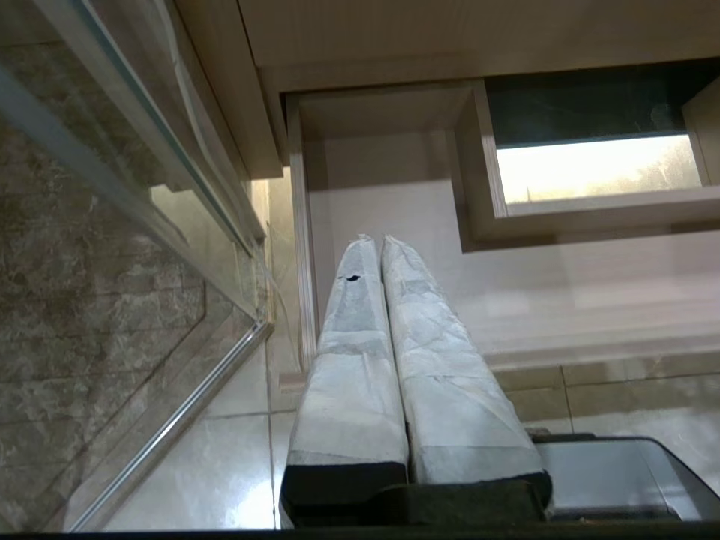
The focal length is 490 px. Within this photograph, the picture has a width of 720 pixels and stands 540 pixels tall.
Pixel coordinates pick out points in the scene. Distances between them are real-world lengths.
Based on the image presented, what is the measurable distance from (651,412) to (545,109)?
0.614 meters

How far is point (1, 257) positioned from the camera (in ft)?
3.128

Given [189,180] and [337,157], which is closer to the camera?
[189,180]

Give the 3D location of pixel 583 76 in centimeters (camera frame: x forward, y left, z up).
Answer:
(87.9, -39.0, 34.0)

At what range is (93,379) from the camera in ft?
2.931

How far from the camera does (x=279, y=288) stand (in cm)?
99.4

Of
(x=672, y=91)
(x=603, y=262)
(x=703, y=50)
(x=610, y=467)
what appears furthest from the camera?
(x=672, y=91)

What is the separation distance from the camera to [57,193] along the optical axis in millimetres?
995

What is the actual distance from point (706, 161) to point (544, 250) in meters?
0.309

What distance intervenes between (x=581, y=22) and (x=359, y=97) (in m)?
0.277

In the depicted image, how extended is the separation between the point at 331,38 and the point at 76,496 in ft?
2.901

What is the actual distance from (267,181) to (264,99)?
1.336 feet

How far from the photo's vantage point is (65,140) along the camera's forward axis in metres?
0.285

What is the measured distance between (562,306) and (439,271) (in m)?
0.191

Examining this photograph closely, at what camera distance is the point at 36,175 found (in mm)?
1002

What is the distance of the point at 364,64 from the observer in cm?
58.2

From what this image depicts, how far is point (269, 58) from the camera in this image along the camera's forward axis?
541mm

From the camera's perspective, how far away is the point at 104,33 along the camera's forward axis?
1.163 feet

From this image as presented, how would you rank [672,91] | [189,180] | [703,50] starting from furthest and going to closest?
[672,91]
[703,50]
[189,180]

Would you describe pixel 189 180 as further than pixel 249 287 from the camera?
No

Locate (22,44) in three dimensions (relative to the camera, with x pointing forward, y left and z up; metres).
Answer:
(0.252, 0.183, 0.122)

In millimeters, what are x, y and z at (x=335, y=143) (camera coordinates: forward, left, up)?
(792, 44, 204)

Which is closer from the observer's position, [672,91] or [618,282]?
[618,282]
